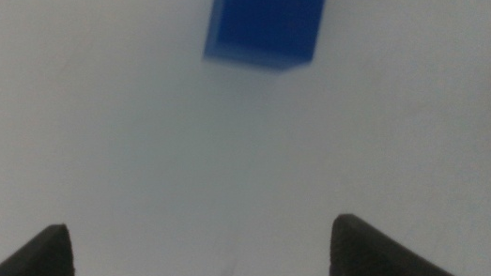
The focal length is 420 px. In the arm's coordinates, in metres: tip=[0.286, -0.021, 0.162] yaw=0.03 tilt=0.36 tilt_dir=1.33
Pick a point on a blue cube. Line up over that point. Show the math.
Blue cube: pixel (268, 7)
Spot straight below the gripper: (179, 185)
Gap right in the picture: about 0.042 m
Gap up in the picture: about 0.088 m
Picture right, in the arm's axes = (cos(yaw), sin(yaw)) = (cos(0.03), sin(0.03)) = (1.000, 0.030)
Picture up, in the arm's axes = (-sin(yaw), cos(yaw)) = (-0.030, 1.000)
Move = gap right * picture right + gap up * picture up = 0.042 * (1.000, 0.030) + 0.088 * (-0.030, 1.000) = (0.039, 0.089) m
Goal = tip + move = (0.286, -0.021) + (0.039, 0.089) = (0.325, 0.068) m
Length of the move = sqrt(0.039^2 + 0.089^2) = 0.097 m
Already lined up (within 0.02 m)? 0.097 >= 0.02, so no
